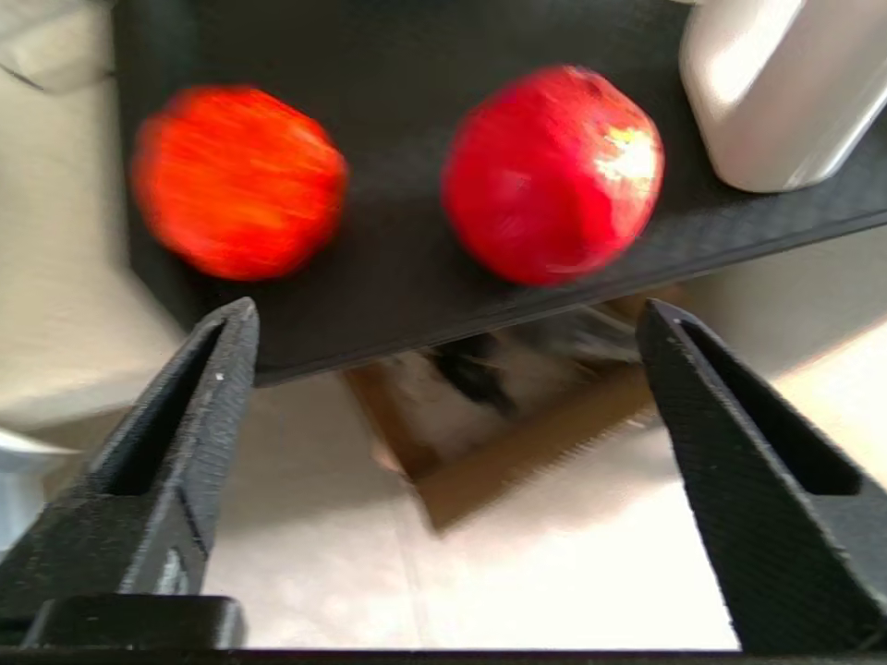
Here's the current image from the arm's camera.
**Question:** How much jaw opening does the red fruit located at (556,160) require? (Unit: millimeters) Just the number.
**Answer:** 82

**Question:** Find which of the dark tray and the red fruit located at (556,160) lies farther from the camera.
**Answer:** dark tray

